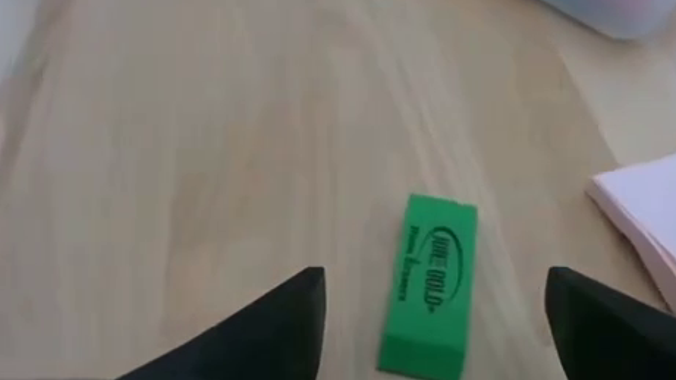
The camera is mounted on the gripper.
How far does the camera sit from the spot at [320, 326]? About 9.9 cm.
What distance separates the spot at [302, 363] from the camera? About 8.7 cm.
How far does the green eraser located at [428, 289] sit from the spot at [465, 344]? About 1.6 cm.
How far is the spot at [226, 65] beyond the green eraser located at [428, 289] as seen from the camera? About 5.9 cm.
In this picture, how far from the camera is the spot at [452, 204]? About 13.1 cm.
